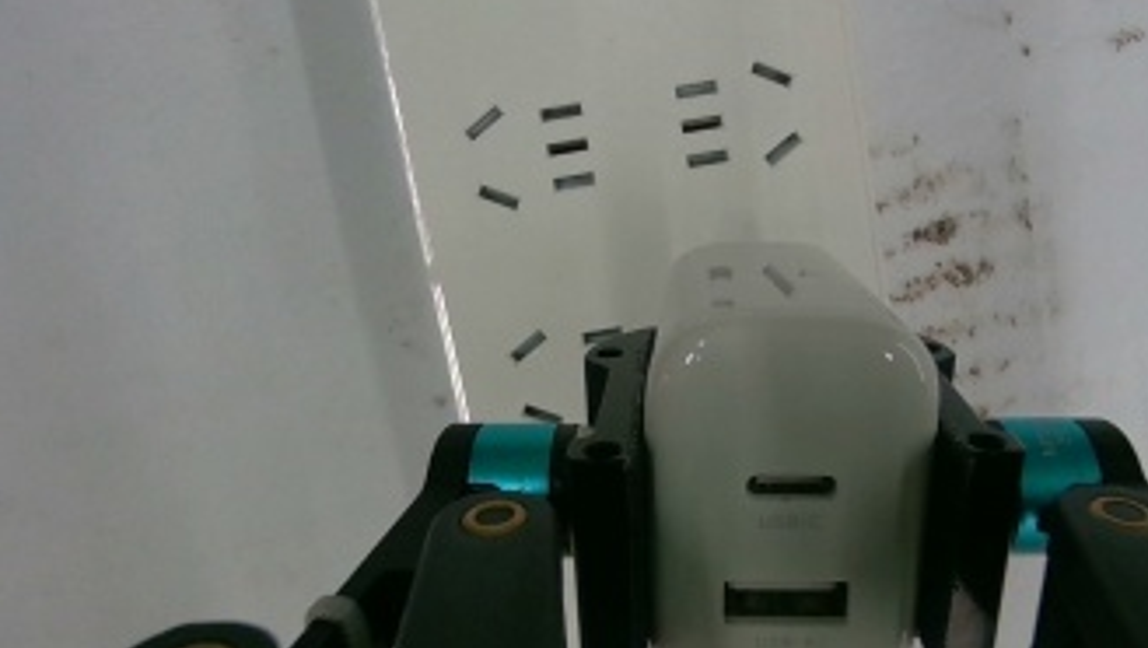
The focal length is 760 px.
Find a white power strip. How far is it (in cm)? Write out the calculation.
Pixel: (624, 57)
Endpoints: (414, 182), (859, 124)
Size in the image = √((859 − 414)² + (182 − 124)²) = 449 px
Actual size ≈ 8.3 cm
Depth = focal length × actual size ÷ size in the image = 760 × 8.3 ÷ 449 = 14.0 cm
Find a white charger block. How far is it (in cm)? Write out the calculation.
Pixel: (792, 387)
Endpoints: (656, 495), (922, 495)
Size in the image = 922 − 656 = 266 px
Actual size ≈ 2.8 cm
Depth = focal length × actual size ÷ size in the image = 760 × 2.8 ÷ 266 = 8.0 cm
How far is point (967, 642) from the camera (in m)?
0.080
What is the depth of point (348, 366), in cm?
17.3
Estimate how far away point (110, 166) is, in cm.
16.5
